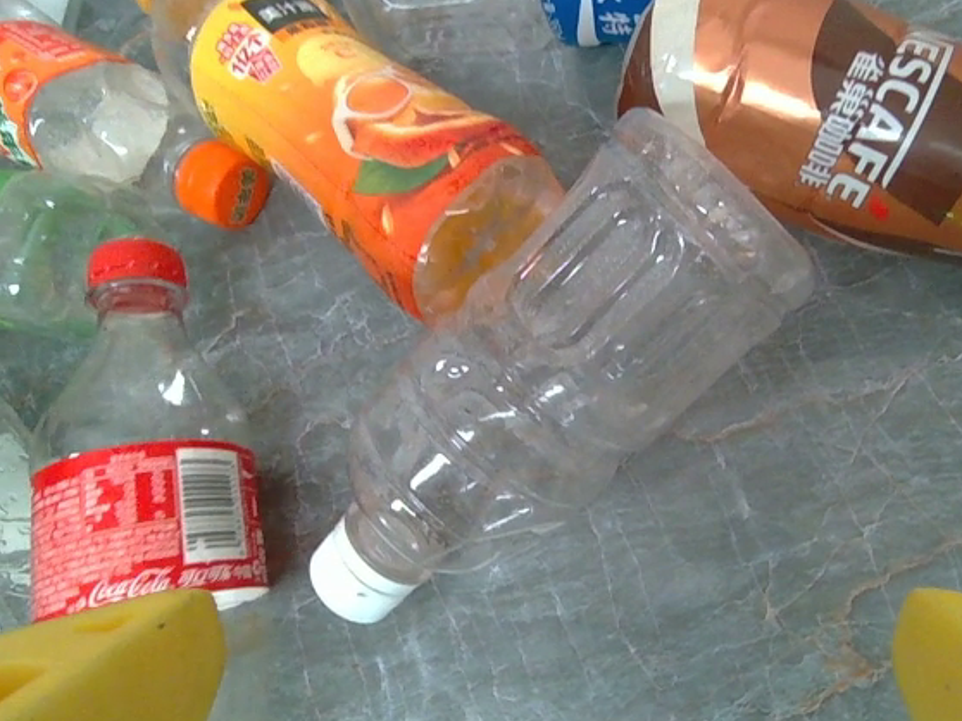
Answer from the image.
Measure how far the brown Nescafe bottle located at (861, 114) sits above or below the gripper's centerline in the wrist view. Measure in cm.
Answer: up 5.7 centimeters
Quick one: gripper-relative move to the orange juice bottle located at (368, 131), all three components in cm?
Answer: left 5.4 centimeters, up 4.9 centimeters and forward 13.3 centimeters
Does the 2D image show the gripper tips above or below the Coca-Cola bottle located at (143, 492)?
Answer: below
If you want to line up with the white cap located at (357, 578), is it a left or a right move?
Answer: left
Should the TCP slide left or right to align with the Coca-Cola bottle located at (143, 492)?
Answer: left
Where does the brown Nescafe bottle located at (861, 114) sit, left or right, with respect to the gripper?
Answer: right
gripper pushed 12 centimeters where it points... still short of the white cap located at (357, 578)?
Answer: no
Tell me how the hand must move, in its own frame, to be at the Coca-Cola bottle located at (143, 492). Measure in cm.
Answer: left 11.5 centimeters, down 4.1 centimeters and forward 8.4 centimeters
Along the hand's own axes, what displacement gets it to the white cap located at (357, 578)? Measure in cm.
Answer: left 5.6 centimeters, down 6.4 centimeters and forward 7.6 centimeters
